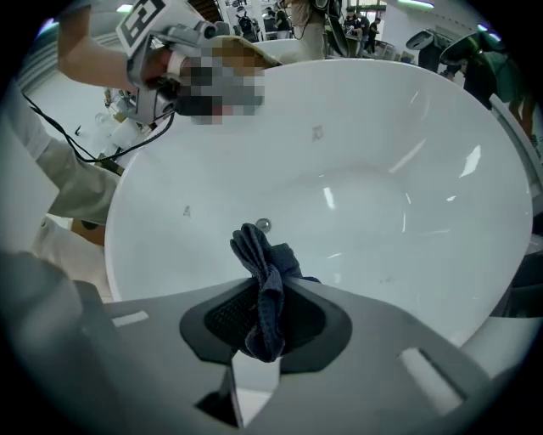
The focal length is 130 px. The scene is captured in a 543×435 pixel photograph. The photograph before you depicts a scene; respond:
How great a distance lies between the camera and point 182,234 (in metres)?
0.329

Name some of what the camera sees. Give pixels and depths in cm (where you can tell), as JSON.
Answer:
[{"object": "tub basin", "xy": [382, 153], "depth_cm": 47.9}, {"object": "cloth", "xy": [265, 280]}]

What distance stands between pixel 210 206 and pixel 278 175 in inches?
11.74

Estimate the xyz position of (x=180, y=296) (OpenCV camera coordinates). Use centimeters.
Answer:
(-5.4, 4.9, 6.0)

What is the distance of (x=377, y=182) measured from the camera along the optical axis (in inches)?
20.07

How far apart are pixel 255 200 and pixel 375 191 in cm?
56.5

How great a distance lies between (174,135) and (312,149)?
476mm

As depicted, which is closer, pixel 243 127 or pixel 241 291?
pixel 241 291

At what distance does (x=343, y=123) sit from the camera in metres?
0.389

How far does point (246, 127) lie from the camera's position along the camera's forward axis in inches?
13.60

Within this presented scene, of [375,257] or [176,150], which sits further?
[375,257]

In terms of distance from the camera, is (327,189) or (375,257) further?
(327,189)

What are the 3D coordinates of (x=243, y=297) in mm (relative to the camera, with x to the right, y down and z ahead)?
(-19, 58, 80)

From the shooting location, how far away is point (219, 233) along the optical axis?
0.427 metres

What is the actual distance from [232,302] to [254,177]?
477 mm

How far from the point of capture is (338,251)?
444 millimetres

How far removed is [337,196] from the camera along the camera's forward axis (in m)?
0.529

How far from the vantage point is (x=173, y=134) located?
0.255 m
